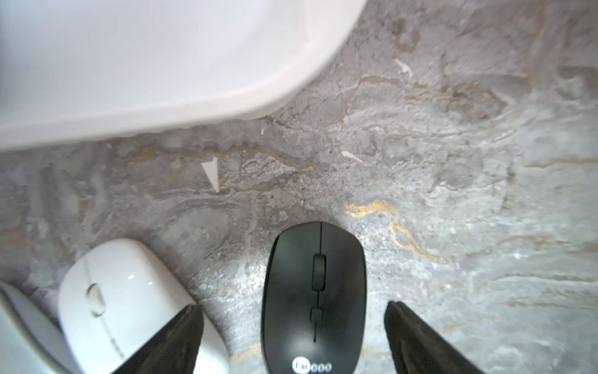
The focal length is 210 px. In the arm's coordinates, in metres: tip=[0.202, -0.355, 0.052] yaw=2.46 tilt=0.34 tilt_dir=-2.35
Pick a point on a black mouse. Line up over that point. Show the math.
Black mouse: pixel (315, 291)
Where the gripper would land: (292, 287)
Error right in the image ≈ 0.012 m
Error up in the image ≈ -0.002 m
Image right, in the arm's axes = (cos(yaw), sin(yaw)) = (cos(2.46), sin(2.46)) = (-0.777, 0.630)
Image up, in the arm's axes = (-sin(yaw), cos(yaw)) = (-0.630, -0.777)
Move = error right × image right + error up × image up = 0.012 × (-0.777, 0.630) + (-0.002) × (-0.630, -0.777) = (-0.008, 0.009) m
Target = tip + move = (0.202, -0.355) + (-0.008, 0.009) = (0.194, -0.346) m
Distance to move = √((-0.008)² + 0.009²) = 0.012 m
Lined up already (within 0.02 m)? 0.012 < 0.02, so yes
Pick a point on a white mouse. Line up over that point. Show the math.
White mouse: pixel (123, 298)
Where the gripper would land: (292, 287)
Error right in the image ≈ -0.093 m
Error up in the image ≈ -0.006 m
Image right, in the arm's axes = (cos(yaw), sin(yaw)) = (cos(2.46), sin(2.46)) = (-0.777, 0.630)
Image up, in the arm's axes = (-sin(yaw), cos(yaw)) = (-0.630, -0.777)
Move = error right × image right + error up × image up = -0.093 × (-0.777, 0.630) + (-0.006) × (-0.630, -0.777) = (0.076, -0.054) m
Target = tip + move = (0.202, -0.355) + (0.076, -0.054) = (0.278, -0.409) m
Distance to move = √(0.076² + (-0.054)²) = 0.093 m
Lined up already (within 0.02 m)? 0.093 ≥ 0.02, so no
